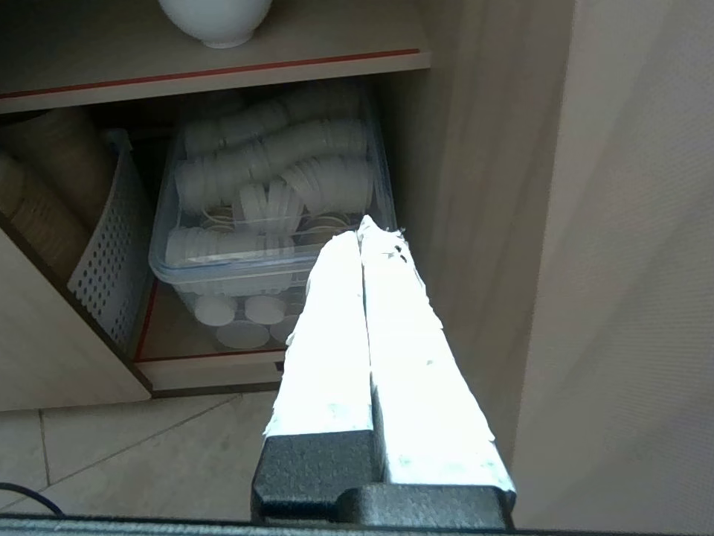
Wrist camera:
<question>Check whether the distance from the camera to the white perforated basket located at [114, 246] exceeds 90 centimetres. True or false?</question>
<answer>False.</answer>
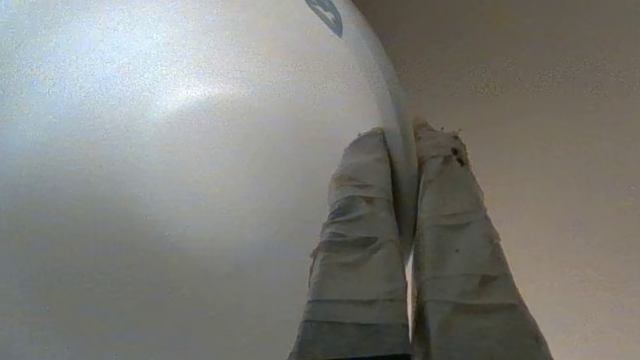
<question>Check whether the distance from the camera to the surface at [589, 50] exceeds 30 centimetres. True or false?</question>
<answer>False.</answer>
